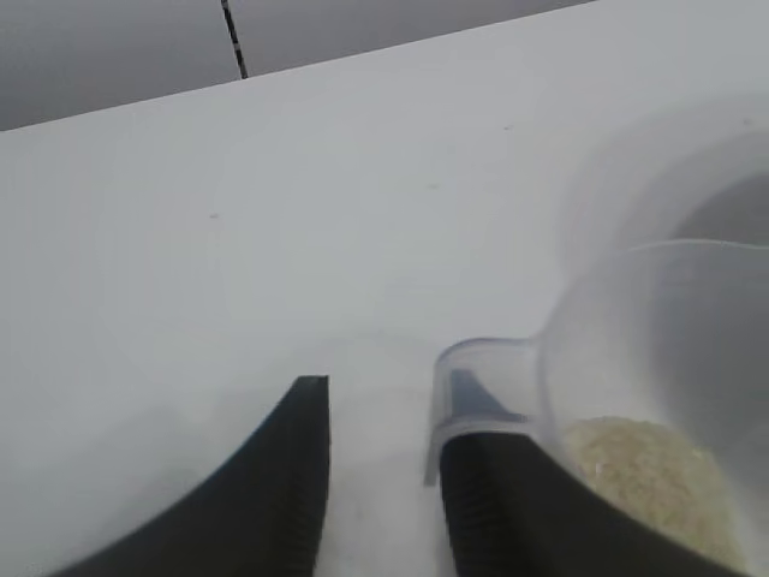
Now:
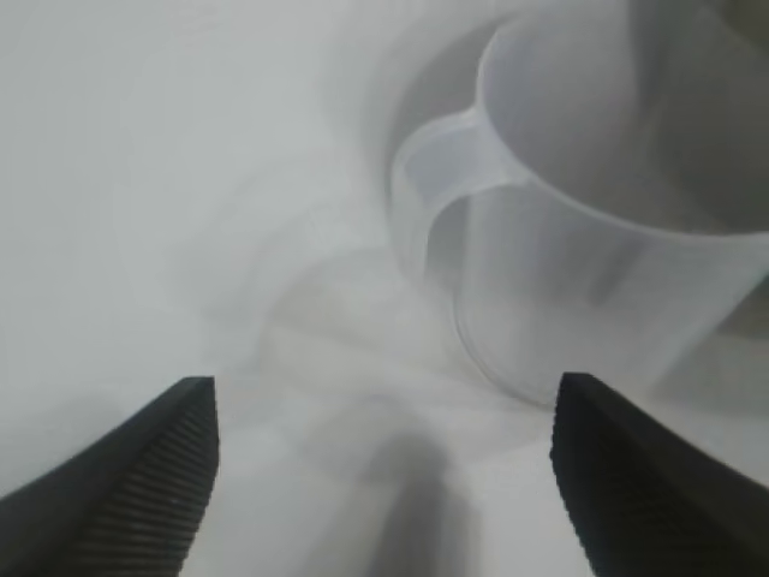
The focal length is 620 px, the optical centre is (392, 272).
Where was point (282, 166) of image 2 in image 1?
[520, 314]
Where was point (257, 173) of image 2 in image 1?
[492, 321]
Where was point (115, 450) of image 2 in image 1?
on the gripper
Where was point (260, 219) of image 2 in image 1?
[502, 378]
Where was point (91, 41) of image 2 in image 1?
[308, 166]
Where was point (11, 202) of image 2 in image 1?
[240, 341]
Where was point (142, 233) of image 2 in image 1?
[375, 386]
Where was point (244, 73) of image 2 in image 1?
[465, 204]
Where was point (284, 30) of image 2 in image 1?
[502, 156]
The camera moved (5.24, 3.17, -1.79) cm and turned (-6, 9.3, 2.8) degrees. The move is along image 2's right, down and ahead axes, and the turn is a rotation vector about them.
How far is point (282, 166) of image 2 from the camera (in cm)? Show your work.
Match in image 1: (520, 314)
Lens distortion: small
Without the rotation = (520, 314) rotated by (6, -9.3, -2.8) degrees = (418, 245)
Shift in x = 418 - 282 = 136 px
Pixels from centre = 418 - 392 = 26 px
Depth = (focal length * move right - pixels from centre * move ahead) / shift = (620 * 5.24 - 26 * (-1.79)) / 136 = (3248.8 - (-46.54)) / 136 = 3295.34 / 136 = 24.2 cm
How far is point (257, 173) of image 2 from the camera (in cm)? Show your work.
Match in image 1: (492, 321)
Lens distortion: small
Without the rotation = (492, 321) rotated by (6, -9.3, -2.8) degrees = (391, 253)
Shift in x = 391 - 257 = 134 px
Pixels from centre = 391 - 392 = -1 px
Depth = (focal length * move right - pixels from centre * move ahead) / shift = (620 * 5.24 - (-1) * (-1.79)) / 134 = (3248.8 - 1.79) / 134 = 3247.01 / 134 = 24.2 cm
